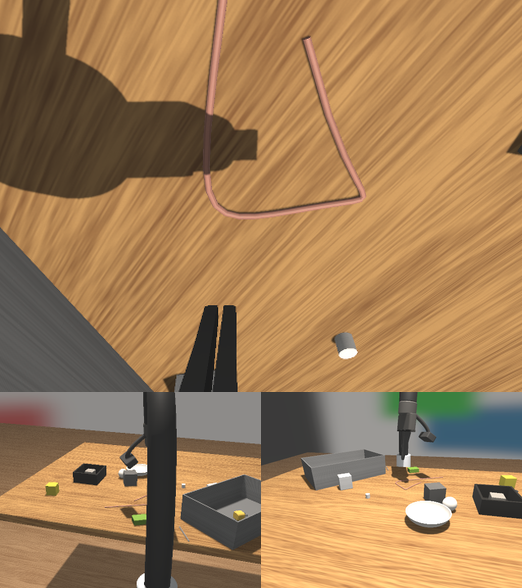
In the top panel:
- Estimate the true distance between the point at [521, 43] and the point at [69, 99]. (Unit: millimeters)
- 207 millimetres
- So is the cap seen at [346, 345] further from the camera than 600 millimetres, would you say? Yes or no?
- No
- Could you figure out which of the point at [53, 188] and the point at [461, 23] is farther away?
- The point at [53, 188]
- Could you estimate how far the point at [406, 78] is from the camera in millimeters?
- 162 millimetres
